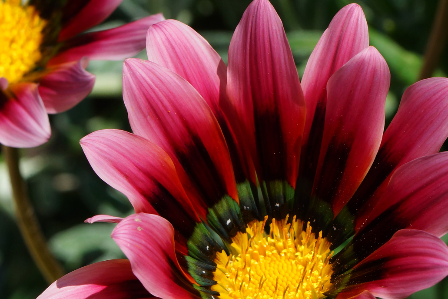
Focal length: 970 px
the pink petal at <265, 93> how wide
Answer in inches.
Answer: 0.4
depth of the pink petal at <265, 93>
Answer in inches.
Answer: 6.0
